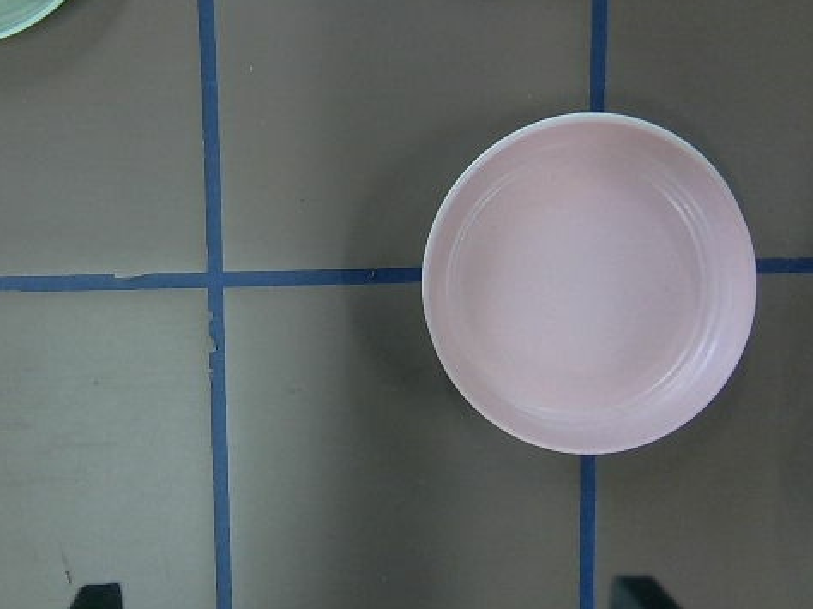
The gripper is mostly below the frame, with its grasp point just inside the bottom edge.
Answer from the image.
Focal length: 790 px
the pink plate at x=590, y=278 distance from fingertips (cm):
39
